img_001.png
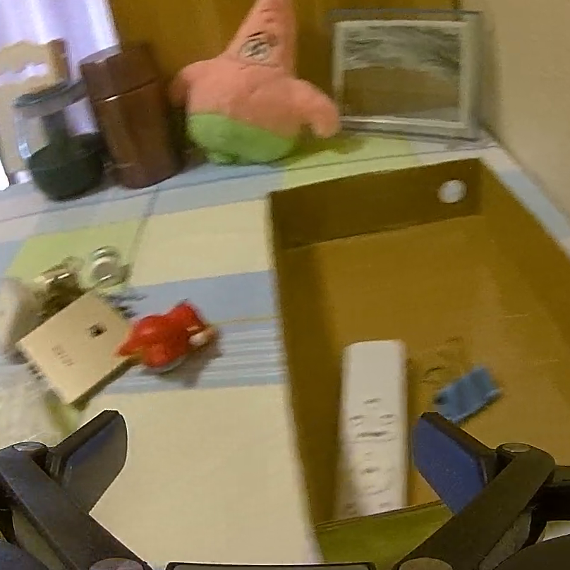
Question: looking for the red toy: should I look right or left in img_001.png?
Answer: Left

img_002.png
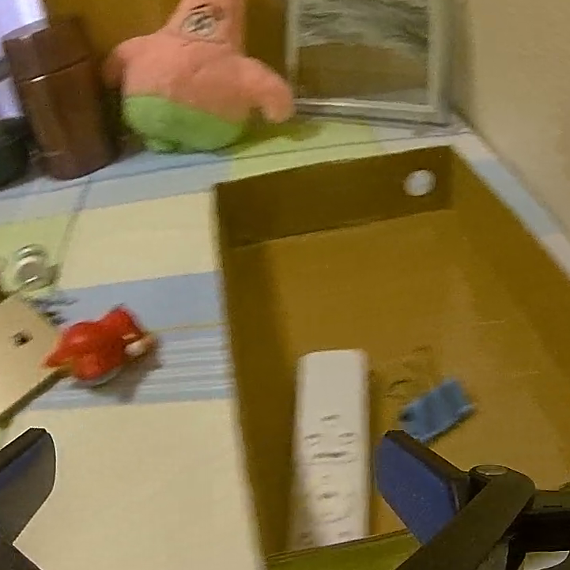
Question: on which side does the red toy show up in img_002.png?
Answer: Left

